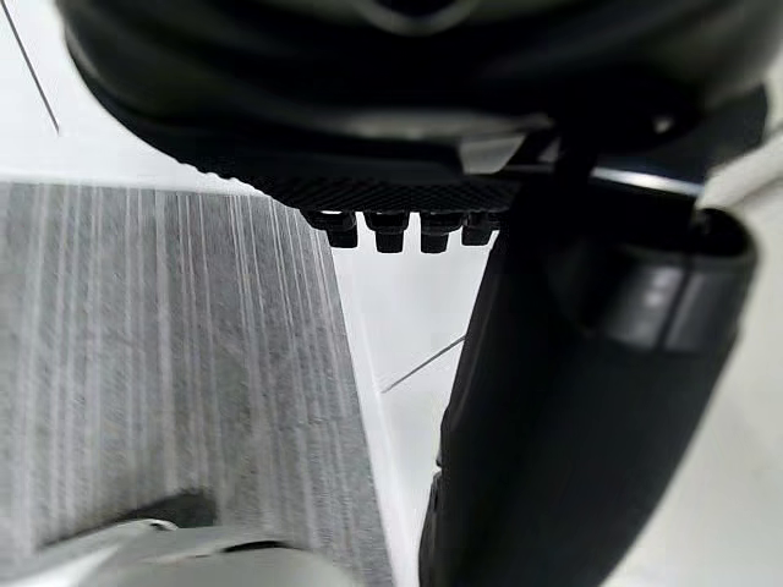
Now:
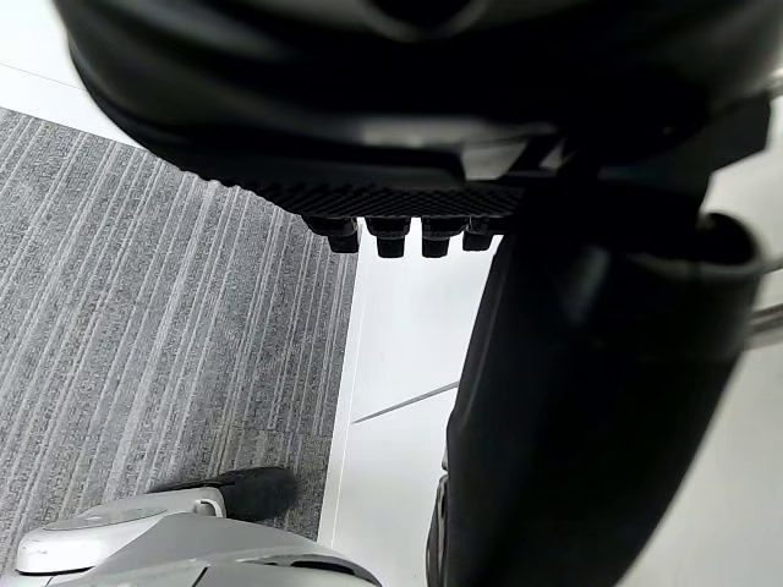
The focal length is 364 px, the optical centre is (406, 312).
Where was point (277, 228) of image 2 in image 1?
[239, 229]
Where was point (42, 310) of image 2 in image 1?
[33, 378]
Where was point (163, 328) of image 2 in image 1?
[165, 360]
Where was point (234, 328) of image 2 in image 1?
[234, 340]
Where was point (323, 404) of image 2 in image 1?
[343, 387]
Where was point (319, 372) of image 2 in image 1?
[330, 359]
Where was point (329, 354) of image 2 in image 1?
[333, 339]
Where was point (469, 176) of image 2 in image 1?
on the gripper
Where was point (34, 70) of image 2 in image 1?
out of view
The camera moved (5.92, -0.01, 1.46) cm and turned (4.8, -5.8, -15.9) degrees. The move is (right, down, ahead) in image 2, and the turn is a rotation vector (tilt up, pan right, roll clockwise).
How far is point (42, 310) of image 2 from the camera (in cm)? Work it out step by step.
Match in image 1: (33, 378)
Lens distortion: small
With the camera's turn undone = (33, 378) rotated by (-4.8, 5.8, 15.9) degrees = (92, 310)
Shift in x = 92 − 42 = 50 px
Pixels from centre = 92 − 406 = -314 px
Depth = (focal length × move right − pixels from centre × move ahead) / shift = (364 × 5.92 − (-314) × 1.46) / 50 = (2154.88 − (-458.44)) / 50 = 2613.32 / 50 = 52.3 cm
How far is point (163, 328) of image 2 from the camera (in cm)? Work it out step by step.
Match in image 1: (165, 360)
Lens distortion: small
With the camera's turn undone = (165, 360) rotated by (-4.8, 5.8, 15.9) degrees = (205, 327)
Shift in x = 205 − 163 = 42 px
Pixels from centre = 205 − 406 = -201 px
Depth = (focal length × move right − pixels from centre × move ahead) / shift = (364 × 5.92 − (-201) × 1.46) / 42 = (2154.88 − (-293.46)) / 42 = 2448.34 / 42 = 58.3 cm
